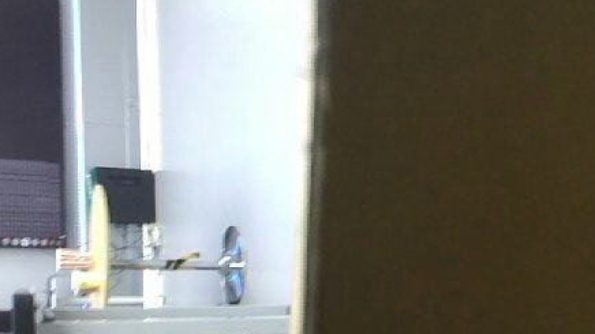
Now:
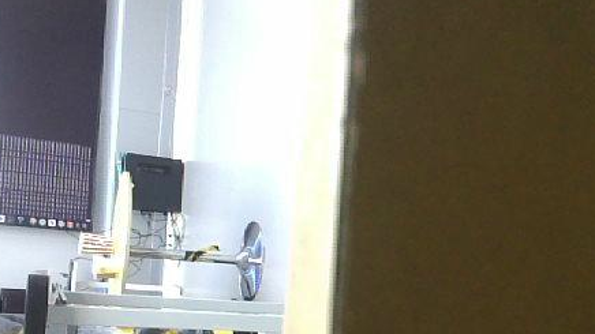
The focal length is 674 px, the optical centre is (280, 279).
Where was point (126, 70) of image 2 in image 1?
[88, 82]
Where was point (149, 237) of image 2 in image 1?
[125, 250]
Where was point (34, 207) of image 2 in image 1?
[5, 228]
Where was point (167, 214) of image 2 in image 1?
[142, 225]
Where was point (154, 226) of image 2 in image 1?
[130, 238]
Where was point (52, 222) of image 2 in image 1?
[25, 241]
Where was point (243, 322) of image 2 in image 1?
[232, 326]
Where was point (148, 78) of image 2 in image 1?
[111, 88]
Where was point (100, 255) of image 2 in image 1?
[79, 270]
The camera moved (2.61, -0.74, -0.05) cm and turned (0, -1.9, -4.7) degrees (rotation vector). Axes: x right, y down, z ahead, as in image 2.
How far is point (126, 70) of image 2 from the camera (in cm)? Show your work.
In image 1: (88, 82)
Lens distortion: small
Corrected for the turn = (88, 82) rotated by (0, 1.9, 4.7) degrees = (128, 70)
Parallax in x = 128 − 126 = 2 px, too small to triangulate
Depth ≈ 569.9 cm
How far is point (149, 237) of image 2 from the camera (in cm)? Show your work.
In image 1: (125, 250)
Lens distortion: small
Corrected for the turn = (125, 250) rotated by (0, 1.9, 4.7) degrees = (151, 239)
Parallax in x = 151 − 149 = 2 px, too small to triangulate
Depth ≈ 577.8 cm
